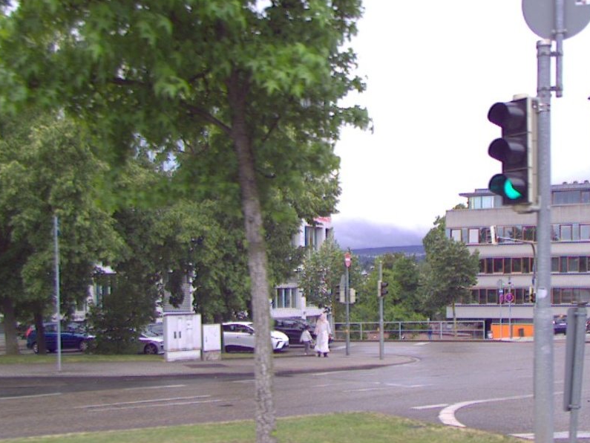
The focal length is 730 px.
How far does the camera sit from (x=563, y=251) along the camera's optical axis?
75.6m

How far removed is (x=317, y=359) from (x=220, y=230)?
5.46 m

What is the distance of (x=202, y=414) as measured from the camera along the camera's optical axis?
11.5 metres

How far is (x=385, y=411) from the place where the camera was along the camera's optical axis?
10.8 m

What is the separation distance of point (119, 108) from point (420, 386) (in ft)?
36.4

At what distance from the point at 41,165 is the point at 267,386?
15.6 m

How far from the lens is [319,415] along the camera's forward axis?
10368 millimetres

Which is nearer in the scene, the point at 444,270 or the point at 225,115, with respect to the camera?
the point at 225,115

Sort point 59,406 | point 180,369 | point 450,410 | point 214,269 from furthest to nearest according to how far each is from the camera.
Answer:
point 214,269 > point 180,369 > point 59,406 > point 450,410

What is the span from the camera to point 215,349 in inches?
937

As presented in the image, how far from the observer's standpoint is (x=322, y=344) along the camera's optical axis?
27144 millimetres

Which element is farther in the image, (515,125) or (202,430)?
(202,430)

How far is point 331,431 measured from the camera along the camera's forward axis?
28.0 feet

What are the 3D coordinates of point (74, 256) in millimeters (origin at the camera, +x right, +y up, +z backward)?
(-5976, -948, -20366)

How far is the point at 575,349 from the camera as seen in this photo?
6.99 metres

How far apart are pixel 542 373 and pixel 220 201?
3226 millimetres

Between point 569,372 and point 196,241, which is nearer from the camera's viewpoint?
point 569,372

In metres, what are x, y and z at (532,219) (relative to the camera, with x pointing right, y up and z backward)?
(1.92, 0.02, -5.83)

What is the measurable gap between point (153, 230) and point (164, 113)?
18267 millimetres

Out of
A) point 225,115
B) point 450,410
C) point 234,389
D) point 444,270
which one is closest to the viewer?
point 225,115

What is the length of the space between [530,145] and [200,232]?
1917 cm

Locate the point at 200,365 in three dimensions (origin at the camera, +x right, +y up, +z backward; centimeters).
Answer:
(-267, -393, -2069)

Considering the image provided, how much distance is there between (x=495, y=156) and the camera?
19.2 ft
